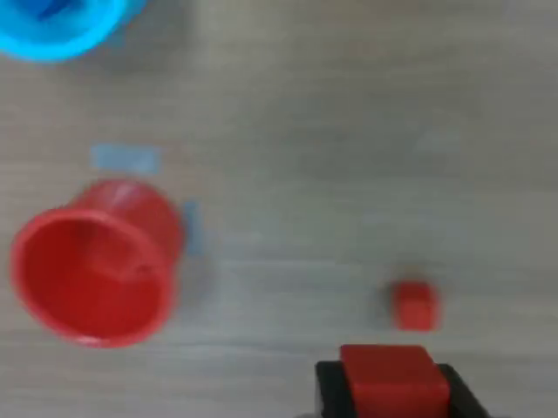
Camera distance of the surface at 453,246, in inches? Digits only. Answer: 14.4
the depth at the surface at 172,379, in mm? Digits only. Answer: 430
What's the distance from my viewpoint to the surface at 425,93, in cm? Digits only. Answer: 32.5
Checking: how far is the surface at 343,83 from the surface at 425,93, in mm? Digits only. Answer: 50
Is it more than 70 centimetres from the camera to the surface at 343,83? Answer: no
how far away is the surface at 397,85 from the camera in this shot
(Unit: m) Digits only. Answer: 0.324
